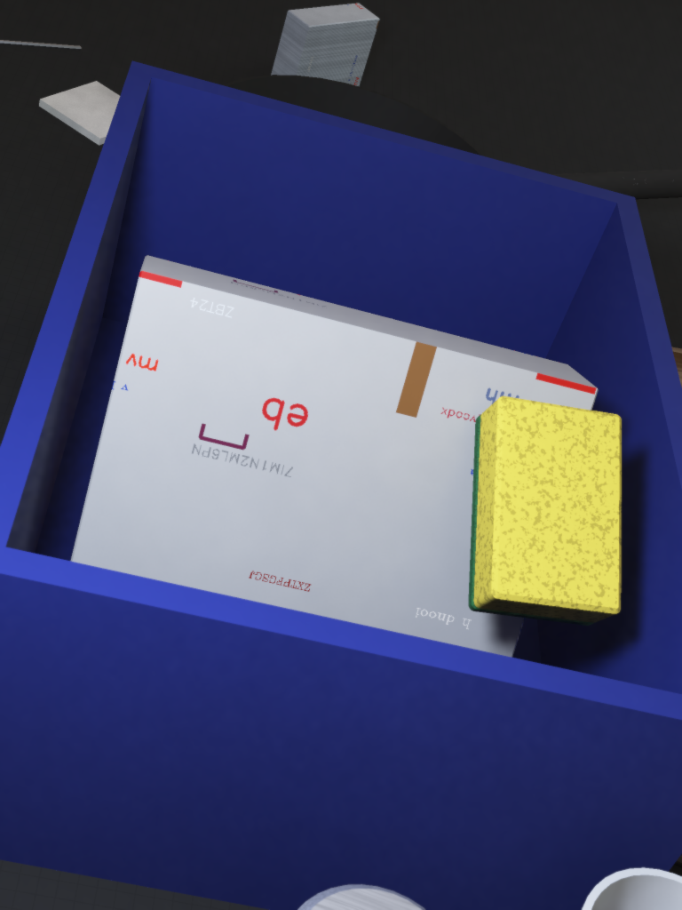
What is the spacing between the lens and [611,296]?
2.608 feet

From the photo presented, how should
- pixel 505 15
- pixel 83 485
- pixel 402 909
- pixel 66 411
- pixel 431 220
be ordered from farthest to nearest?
pixel 505 15 → pixel 431 220 → pixel 83 485 → pixel 66 411 → pixel 402 909

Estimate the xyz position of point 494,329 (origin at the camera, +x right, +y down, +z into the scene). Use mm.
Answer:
(95, -78, 885)

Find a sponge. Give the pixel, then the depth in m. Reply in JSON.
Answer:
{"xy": [546, 513], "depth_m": 0.602}

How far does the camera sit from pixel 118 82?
44.38 inches

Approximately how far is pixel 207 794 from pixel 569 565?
0.578 ft

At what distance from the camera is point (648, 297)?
753mm

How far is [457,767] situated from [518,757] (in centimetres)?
2.4

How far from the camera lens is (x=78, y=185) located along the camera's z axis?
3.281 feet

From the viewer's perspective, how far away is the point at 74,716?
53.6cm

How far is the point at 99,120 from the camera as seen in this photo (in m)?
1.06

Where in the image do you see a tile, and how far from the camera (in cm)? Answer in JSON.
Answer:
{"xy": [84, 109], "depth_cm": 106.9}

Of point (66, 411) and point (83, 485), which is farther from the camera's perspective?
point (83, 485)

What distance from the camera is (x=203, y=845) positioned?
0.59 meters

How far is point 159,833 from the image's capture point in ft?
1.91

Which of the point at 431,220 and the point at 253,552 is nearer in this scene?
the point at 253,552

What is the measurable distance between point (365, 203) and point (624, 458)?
0.23m

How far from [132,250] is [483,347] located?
0.28 meters

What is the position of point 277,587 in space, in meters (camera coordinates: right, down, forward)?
(-0.029, 0.061, 0.653)
